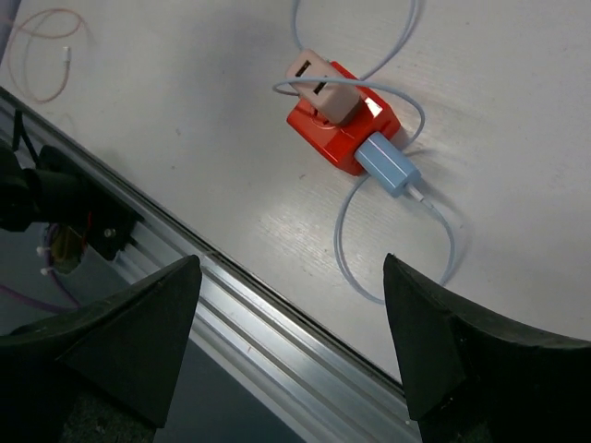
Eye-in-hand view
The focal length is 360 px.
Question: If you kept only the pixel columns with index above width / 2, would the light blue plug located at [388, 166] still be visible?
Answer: yes

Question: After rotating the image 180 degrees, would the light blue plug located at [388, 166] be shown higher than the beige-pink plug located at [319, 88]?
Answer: yes

